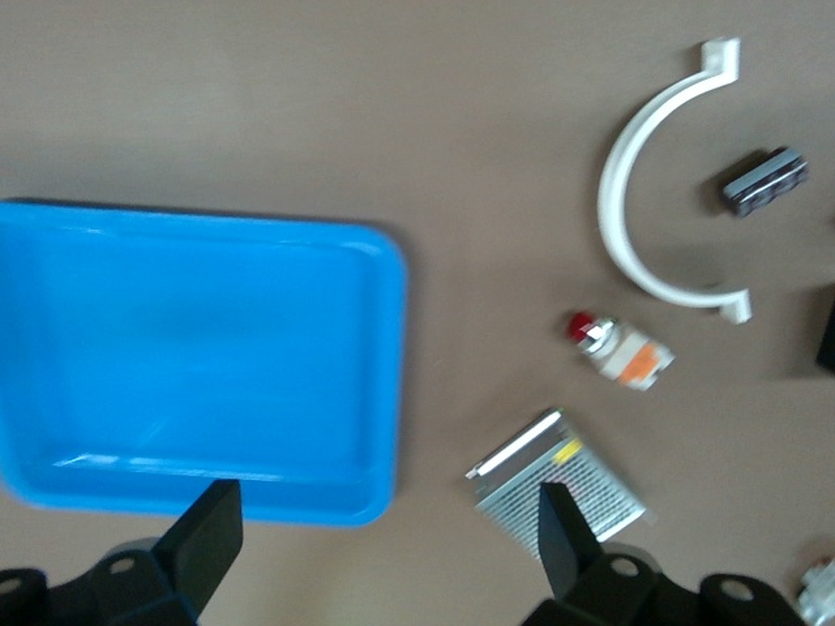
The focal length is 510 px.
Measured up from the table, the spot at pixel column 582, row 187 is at 0.0 inches.
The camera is 14.8 inches above the table.
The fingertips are 9.6 inches off the table.
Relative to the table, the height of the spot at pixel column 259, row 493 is 0.6 inches.
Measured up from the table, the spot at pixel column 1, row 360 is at 0.7 inches.
